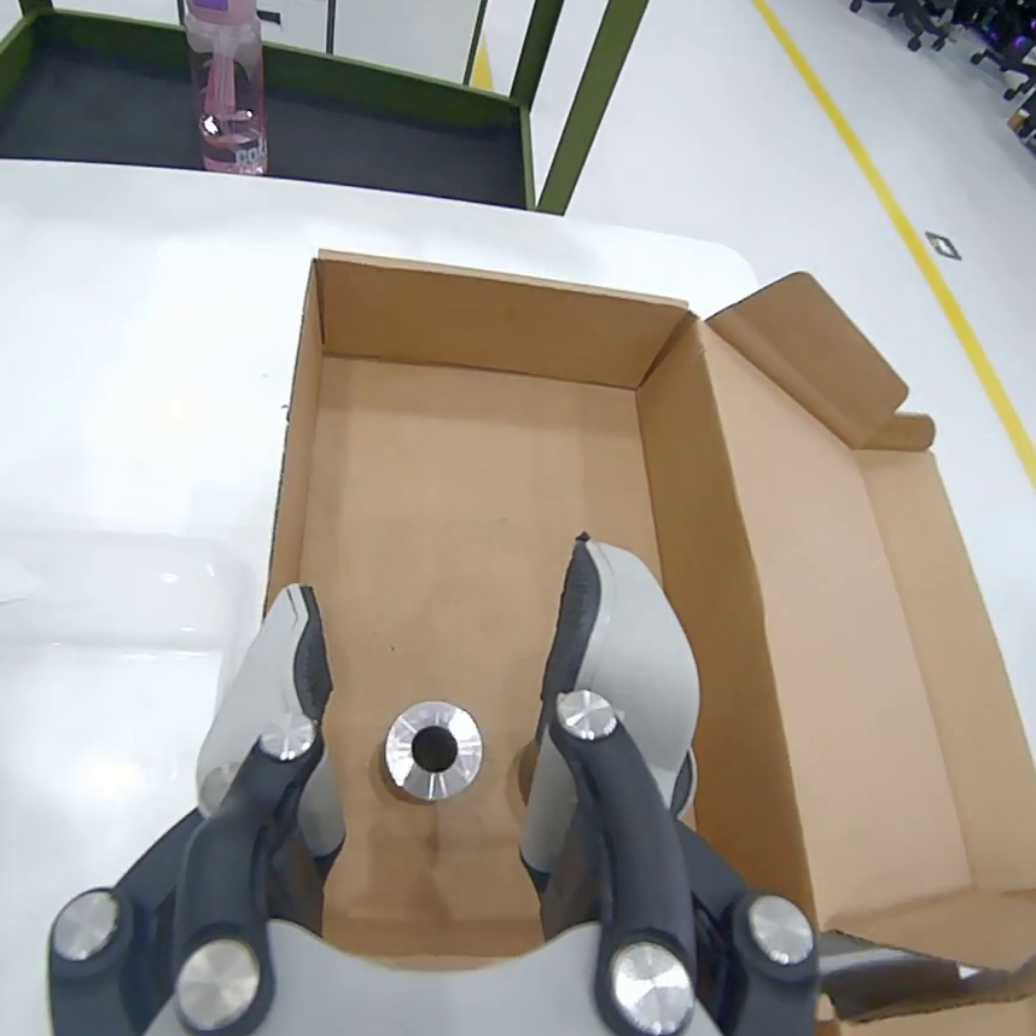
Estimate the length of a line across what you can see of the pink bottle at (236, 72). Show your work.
Real size ≈ 7.2 cm
Edges: (193, 77), (262, 70)
Size in pixels = √((262 − 193)² + (77 − 70)²) = 69 px
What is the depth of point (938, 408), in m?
1.449
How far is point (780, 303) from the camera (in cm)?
32.4
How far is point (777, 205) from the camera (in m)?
1.660
